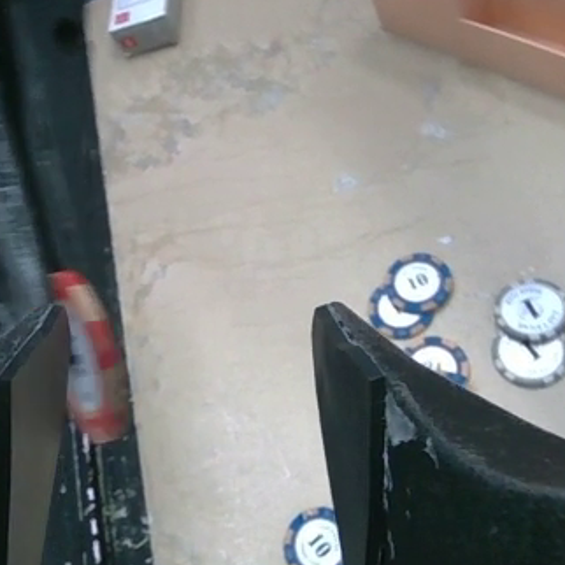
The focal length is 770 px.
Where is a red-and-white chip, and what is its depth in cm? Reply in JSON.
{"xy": [99, 367], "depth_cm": 16.5}
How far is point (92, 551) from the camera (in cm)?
46.0
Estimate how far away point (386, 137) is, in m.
0.531
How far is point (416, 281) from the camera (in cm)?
46.0
